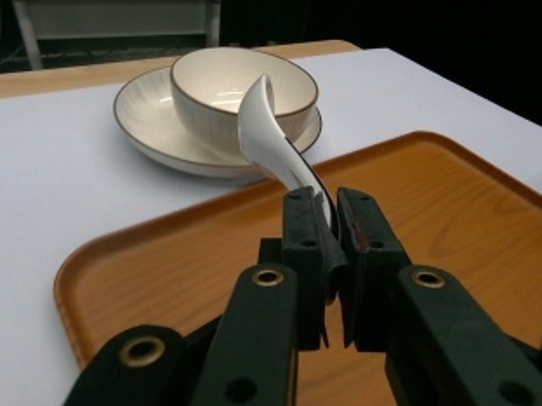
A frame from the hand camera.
> Where in the image do you see the wooden tray, and how far from the camera (in meters)?
column 483, row 219, 0.316m
> Quick one: how much further out is the cream bowl seen at column 219, row 85 than point column 414, row 299?
0.267m.
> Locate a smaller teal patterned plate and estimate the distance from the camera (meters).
Not in view.
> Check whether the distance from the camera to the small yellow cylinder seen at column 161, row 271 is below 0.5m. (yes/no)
Not in this picture.
> Based on this photo, what's the distance between the matching plate seen at column 146, row 124 and point column 122, row 162?
0.048m.
